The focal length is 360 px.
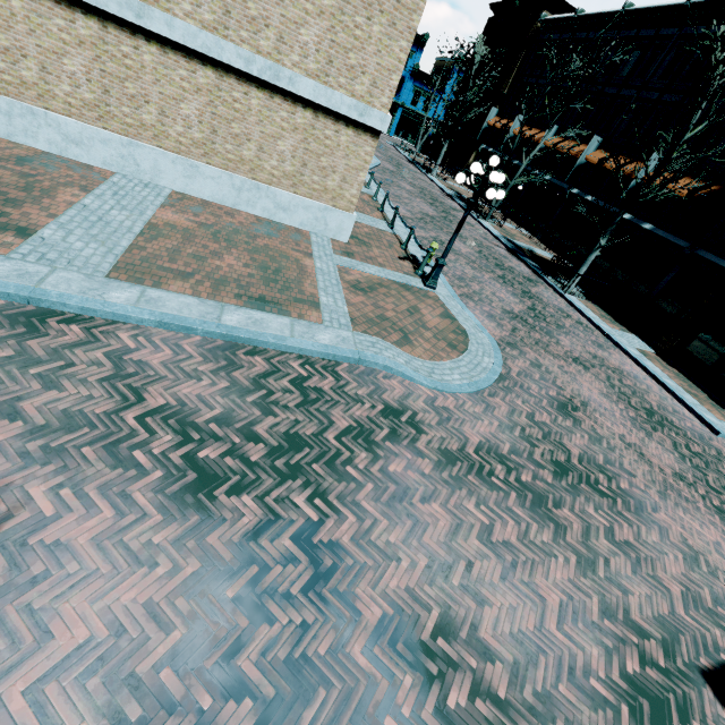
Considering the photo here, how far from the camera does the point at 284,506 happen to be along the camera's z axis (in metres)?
4.21

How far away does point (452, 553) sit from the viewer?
454 cm

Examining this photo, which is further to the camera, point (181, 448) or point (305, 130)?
point (305, 130)

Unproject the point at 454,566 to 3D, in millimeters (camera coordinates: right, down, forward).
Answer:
(1124, 2490, 4414)

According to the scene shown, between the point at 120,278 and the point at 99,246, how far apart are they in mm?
1035

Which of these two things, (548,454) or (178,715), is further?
(548,454)

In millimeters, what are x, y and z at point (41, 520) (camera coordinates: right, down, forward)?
(-2914, 1434, 3289)

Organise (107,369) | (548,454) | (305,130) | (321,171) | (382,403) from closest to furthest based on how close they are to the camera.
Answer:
(107,369)
(382,403)
(548,454)
(305,130)
(321,171)

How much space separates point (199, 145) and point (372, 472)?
924cm

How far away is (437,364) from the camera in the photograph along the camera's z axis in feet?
25.8

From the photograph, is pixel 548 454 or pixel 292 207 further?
pixel 292 207

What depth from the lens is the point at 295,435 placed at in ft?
16.6

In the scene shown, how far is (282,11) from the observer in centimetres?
791

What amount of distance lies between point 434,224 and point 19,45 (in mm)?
15335

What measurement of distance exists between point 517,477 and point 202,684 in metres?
5.05

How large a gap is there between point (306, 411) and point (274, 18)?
872 centimetres

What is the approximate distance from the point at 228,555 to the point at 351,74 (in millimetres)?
10365

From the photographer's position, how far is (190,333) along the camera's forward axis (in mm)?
5852

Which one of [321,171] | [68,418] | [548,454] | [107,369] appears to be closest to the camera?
[68,418]

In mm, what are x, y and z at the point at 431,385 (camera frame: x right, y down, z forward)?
(1340, 454, 7090)

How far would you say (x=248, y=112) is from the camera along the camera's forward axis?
8945 millimetres

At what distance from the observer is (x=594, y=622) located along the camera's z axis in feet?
14.9

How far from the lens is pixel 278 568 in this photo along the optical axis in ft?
12.1
